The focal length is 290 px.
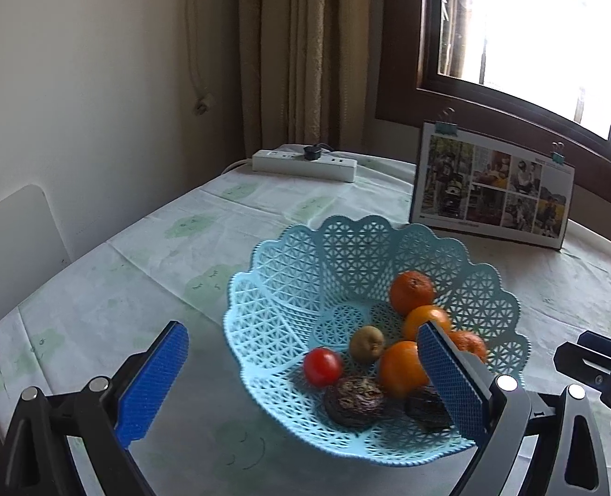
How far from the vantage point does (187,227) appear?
1.122ft

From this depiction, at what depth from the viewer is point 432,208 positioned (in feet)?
1.170

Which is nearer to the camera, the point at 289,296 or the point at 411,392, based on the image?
the point at 411,392

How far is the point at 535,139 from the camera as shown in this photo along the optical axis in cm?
55.3

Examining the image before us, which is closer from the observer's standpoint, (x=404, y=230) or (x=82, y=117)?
(x=404, y=230)

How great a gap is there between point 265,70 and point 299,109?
0.513 feet

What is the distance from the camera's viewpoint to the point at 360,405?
143mm

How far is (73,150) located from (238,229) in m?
0.442

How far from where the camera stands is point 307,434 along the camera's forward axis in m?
0.114

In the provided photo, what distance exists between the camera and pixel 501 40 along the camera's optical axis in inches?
22.81

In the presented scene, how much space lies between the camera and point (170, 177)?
67.7cm

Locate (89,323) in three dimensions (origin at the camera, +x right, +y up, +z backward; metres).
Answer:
(-0.201, -0.072, -0.204)

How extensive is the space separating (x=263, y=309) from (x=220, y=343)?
0.046 metres

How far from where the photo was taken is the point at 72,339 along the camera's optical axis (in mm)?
185

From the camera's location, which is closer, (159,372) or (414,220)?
(159,372)

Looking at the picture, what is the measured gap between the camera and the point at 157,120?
58.0cm

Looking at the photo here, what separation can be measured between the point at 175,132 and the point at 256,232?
498mm

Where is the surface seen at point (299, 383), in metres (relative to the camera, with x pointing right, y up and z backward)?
(-0.004, -0.089, -0.173)

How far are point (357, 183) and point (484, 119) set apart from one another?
49.0 cm

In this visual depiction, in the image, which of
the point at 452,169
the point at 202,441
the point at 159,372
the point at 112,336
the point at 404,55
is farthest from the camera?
the point at 404,55

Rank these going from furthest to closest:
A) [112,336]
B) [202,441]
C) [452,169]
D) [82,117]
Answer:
[82,117], [452,169], [112,336], [202,441]

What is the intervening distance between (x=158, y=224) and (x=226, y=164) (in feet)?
1.786

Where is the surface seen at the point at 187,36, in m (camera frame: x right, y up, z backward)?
(-0.302, 0.544, -0.536)
